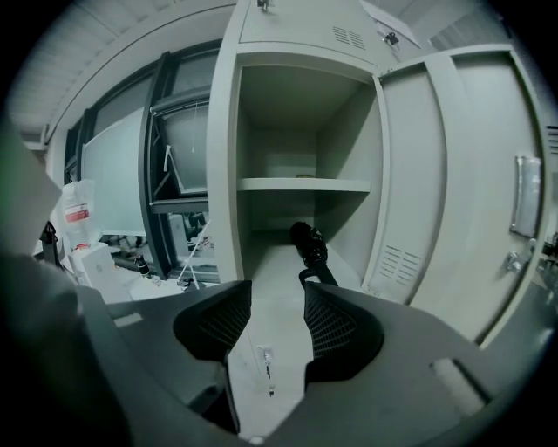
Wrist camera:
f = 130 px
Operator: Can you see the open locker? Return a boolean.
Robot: True
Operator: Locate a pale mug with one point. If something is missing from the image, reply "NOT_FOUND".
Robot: NOT_FOUND
